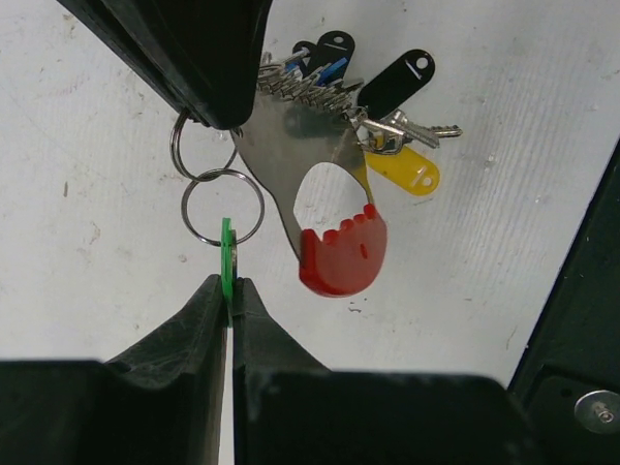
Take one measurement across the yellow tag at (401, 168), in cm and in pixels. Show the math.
Actual span ~ 2.2 cm
Endpoints: (393, 182), (413, 151)
Span in the image = sqrt((413 - 393)**2 + (182 - 151)**2) = 37 px
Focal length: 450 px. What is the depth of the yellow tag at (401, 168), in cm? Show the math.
Distance from the camera = focal length * actual span / span in the image = 450 * 2.2 / 37 = 26.8 cm
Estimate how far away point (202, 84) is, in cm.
10.1
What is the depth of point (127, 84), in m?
0.315
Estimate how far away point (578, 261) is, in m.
0.262
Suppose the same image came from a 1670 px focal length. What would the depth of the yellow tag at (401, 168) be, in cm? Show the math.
Distance from the camera = focal length * actual span / span in the image = 1670 * 2.2 / 37 = 99.3 cm
